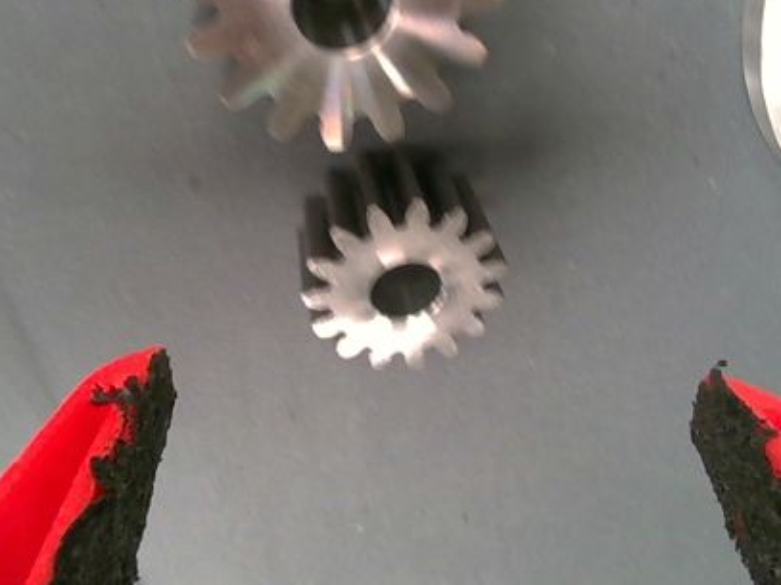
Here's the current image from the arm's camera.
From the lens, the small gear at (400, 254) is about 6.1 in away.
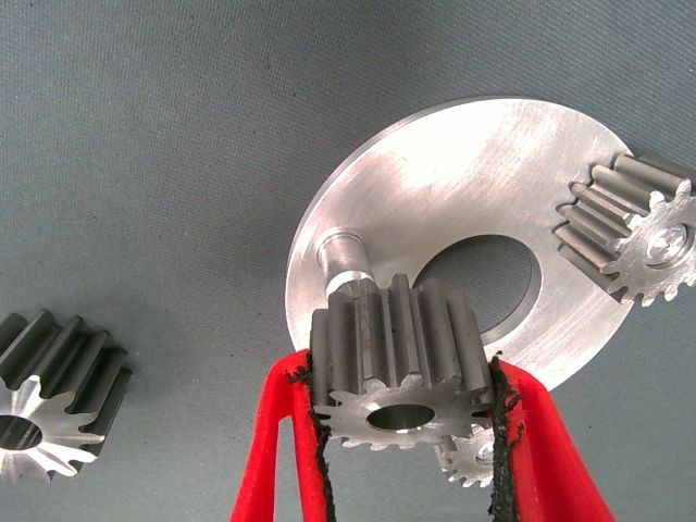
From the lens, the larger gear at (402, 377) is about 3.1 in away.
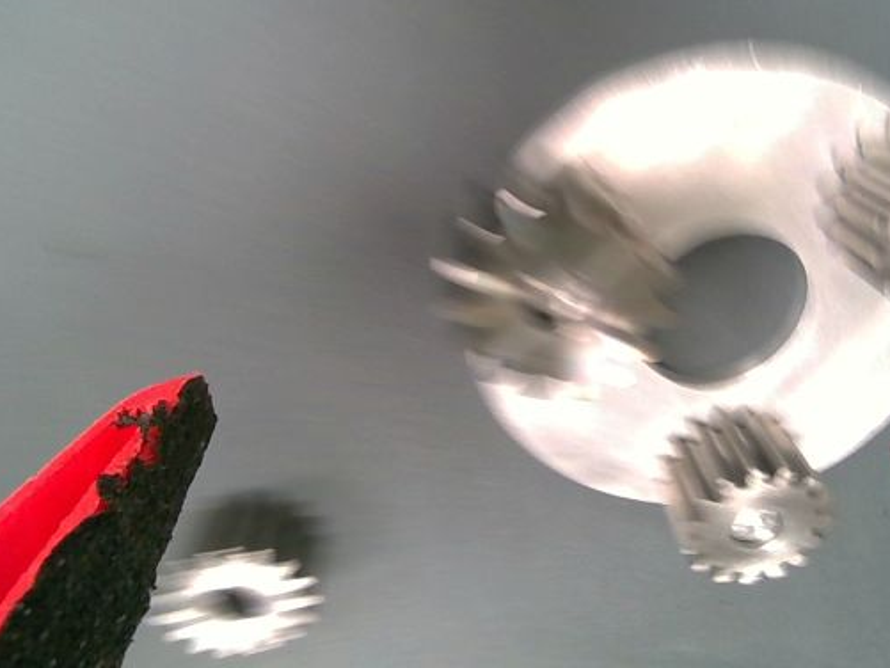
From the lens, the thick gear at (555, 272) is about 5.9 in away.
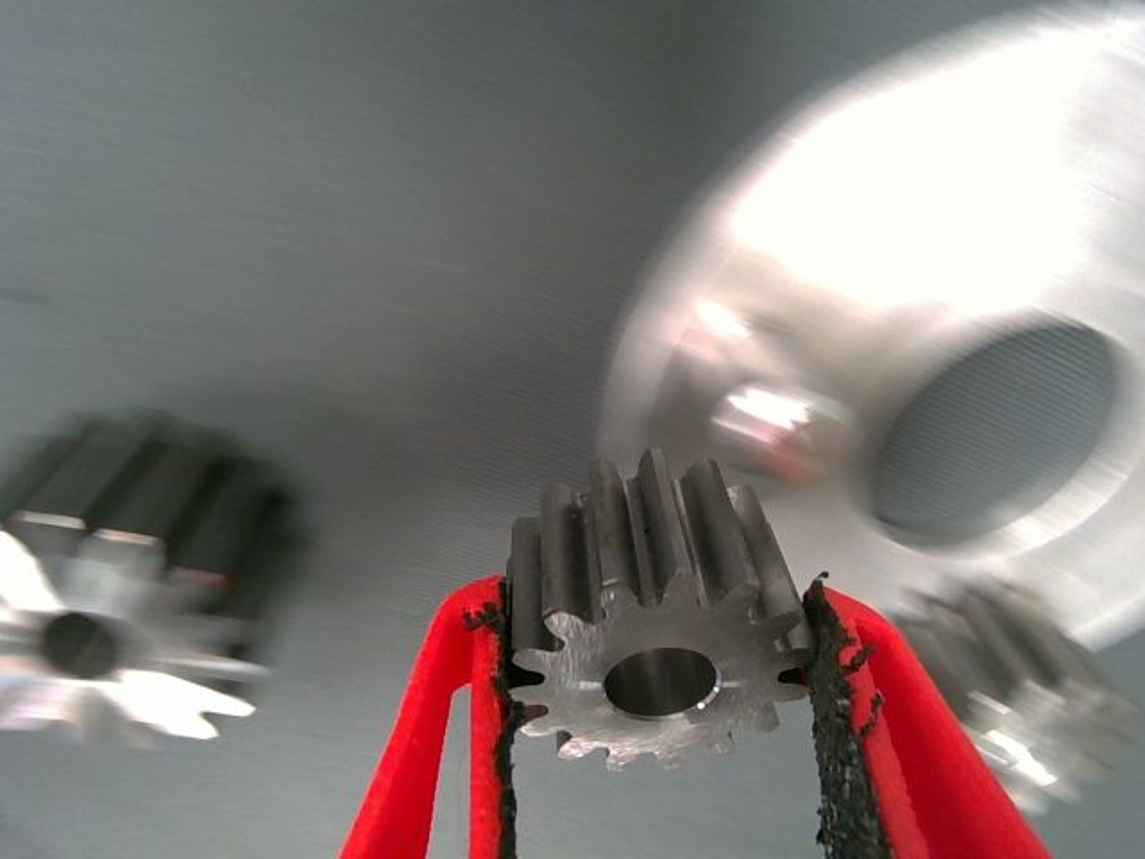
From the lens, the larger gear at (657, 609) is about 3.1 in away.
